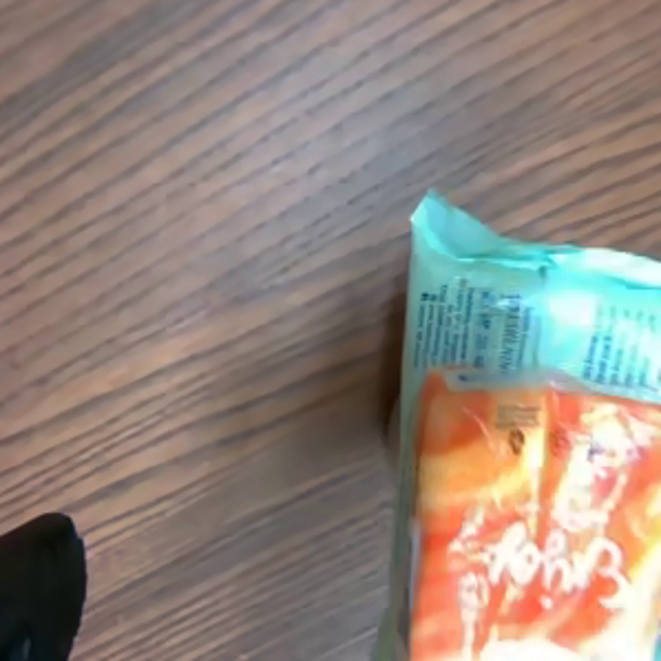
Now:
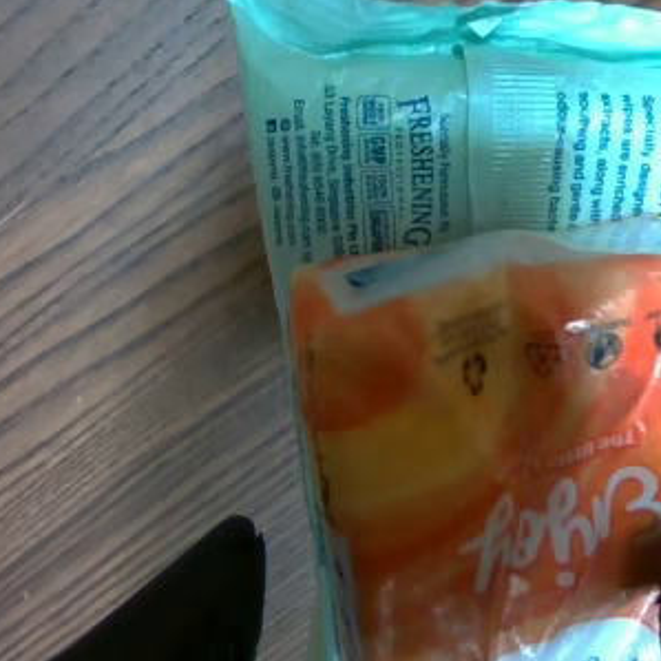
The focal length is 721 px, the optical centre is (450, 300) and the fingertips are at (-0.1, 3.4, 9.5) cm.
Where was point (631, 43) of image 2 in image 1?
[647, 280]
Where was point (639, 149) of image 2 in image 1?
[645, 346]
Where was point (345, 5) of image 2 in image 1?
[480, 235]
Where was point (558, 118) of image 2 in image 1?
[596, 319]
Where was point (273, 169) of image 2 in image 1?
[420, 322]
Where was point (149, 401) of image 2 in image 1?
[256, 476]
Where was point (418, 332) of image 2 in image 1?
[488, 408]
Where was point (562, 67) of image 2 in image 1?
[603, 289]
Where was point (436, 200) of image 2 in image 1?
[515, 355]
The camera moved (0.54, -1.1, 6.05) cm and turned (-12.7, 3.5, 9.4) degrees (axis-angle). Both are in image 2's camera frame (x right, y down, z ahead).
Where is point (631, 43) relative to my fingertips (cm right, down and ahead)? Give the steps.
Same point in image 1: (647, 280)
Lens distortion: small
Without the rotation = (647, 280) rotated by (12.7, -3.5, -9.4) degrees = (587, 89)
Shift in y = 89 − 43 = 46 px
Pixels from centre = 89 − 300 = -211 px
Depth = (focal length × move down − pixels from centre × move ahead) / shift = (721 × (-1.1) − (-211) × 6.05) / 46 = (-793.1 − (-1276.55)) / 46 = 483.45 / 46 = 10.5 cm
Right of the camera = (x − centre x) × depth / focal length = (631 − 450) × 10.5 / 721 = 2.6 cm
Down from the camera = (y − centre y) × depth / focal length = (43 − 300) × 10.5 / 721 = -3.7 cm
Offset = (right, down, depth) − fingertips = (2.6, -3.7, 10.5) − (-0.1, 3.4, 9.5) = (2.7, -7.1, 1.0) cm
Between the fingers? no
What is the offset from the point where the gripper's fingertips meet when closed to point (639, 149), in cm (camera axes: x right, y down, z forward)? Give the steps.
Same point in image 1: (645, 346)
Lens distortion: small
Without the rotation = (645, 346) rotated by (12.7, -3.5, -9.4) degrees = (593, 157)
Shift in x = 593 − 639 = -46 px
Pixels from centre = 593 − 450 = 143 px
Depth = (focal length × move right − pixels from centre × move ahead) / shift = (721 × 0.54 − 143 × 6.05) / (-46) = (389.34 − 865.15) / (-46) = -475.81 / (-46) = 10.3 cm
Right of the camera = (x − centre x) × depth / focal length = (639 − 450) × 10.3 / 721 = 2.7 cm
Down from the camera = (y − centre y) × depth / focal length = (149 − 300) × 10.3 / 721 = -2.2 cm
Offset = (right, down, depth) − fingertips = (2.7, -2.2, 10.3) − (-0.1, 3.4, 9.5) = (2.8, -5.6, 0.8) cm
Between the fingers? no
